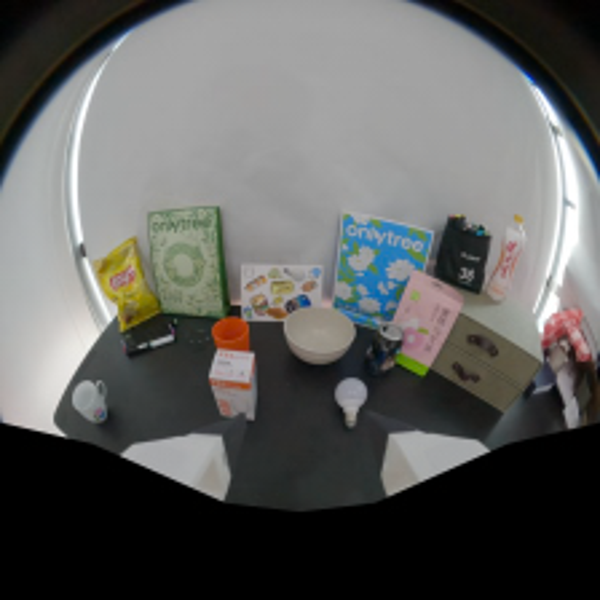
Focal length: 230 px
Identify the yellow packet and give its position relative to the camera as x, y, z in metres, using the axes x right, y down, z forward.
-0.476, -0.045, 0.502
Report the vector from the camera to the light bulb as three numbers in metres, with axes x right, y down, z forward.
0.089, 0.164, 0.369
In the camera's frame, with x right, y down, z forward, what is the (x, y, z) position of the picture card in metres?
-0.045, -0.028, 0.597
